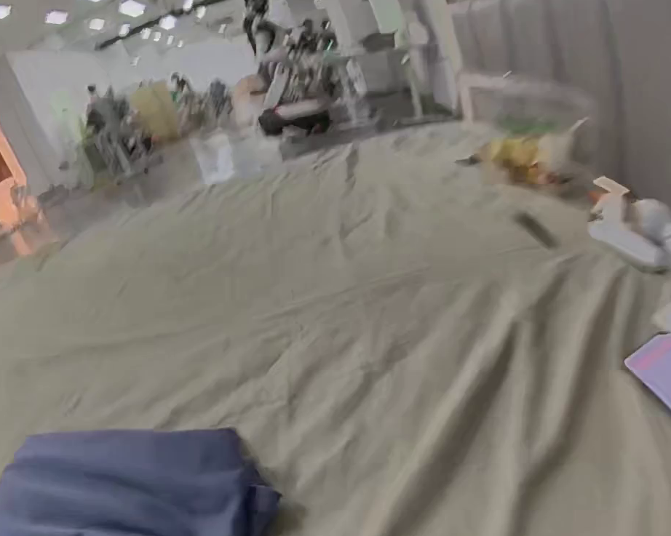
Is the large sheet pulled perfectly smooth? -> No, it has plenty of creases and folds.
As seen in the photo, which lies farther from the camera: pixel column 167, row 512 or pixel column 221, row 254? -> pixel column 221, row 254
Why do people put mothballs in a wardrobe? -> To keep moths off clothes
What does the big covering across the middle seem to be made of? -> It seems to be made of fabric.
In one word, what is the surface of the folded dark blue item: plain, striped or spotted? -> Plain
